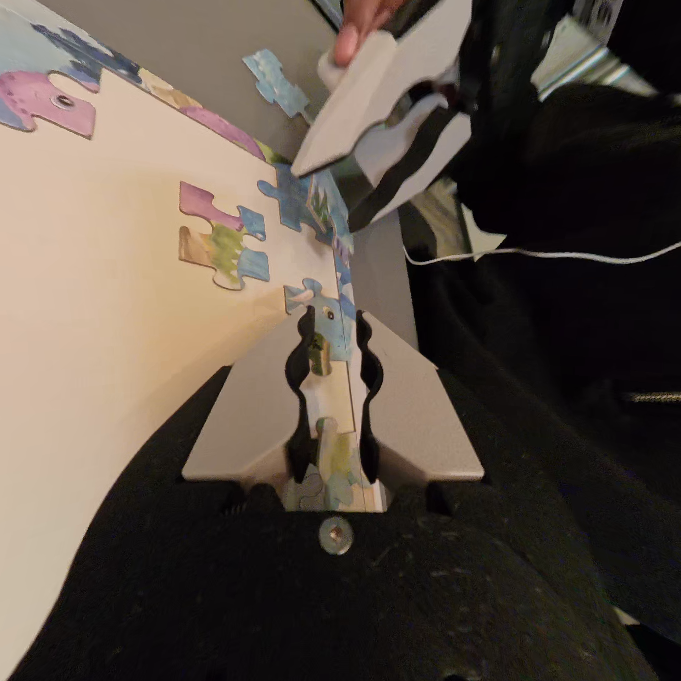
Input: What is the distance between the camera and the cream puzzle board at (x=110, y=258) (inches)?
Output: 4.6in
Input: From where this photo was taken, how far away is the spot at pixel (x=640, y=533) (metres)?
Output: 0.170m
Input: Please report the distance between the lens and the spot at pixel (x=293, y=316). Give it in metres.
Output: 0.124m
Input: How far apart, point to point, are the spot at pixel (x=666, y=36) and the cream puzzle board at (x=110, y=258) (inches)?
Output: 9.5in
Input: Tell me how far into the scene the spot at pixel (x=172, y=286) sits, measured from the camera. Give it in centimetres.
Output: 13.0cm
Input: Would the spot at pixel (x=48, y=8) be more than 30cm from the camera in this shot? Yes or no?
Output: no
